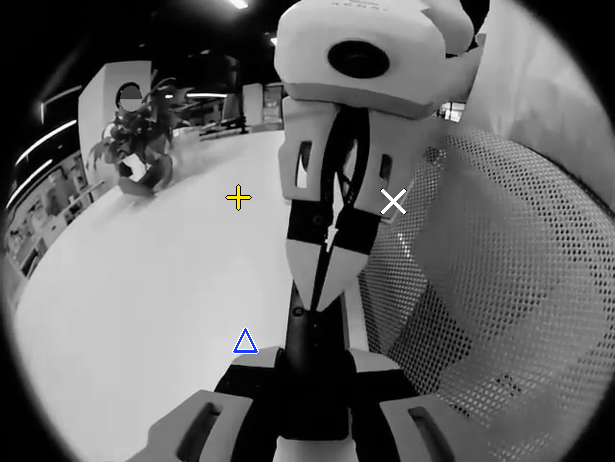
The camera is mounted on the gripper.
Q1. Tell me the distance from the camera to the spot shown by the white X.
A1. 10.4 cm

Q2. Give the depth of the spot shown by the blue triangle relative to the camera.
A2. 13.1 cm

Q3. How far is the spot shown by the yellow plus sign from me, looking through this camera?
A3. 32.1 cm

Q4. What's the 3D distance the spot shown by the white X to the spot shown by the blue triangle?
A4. 13.5 cm

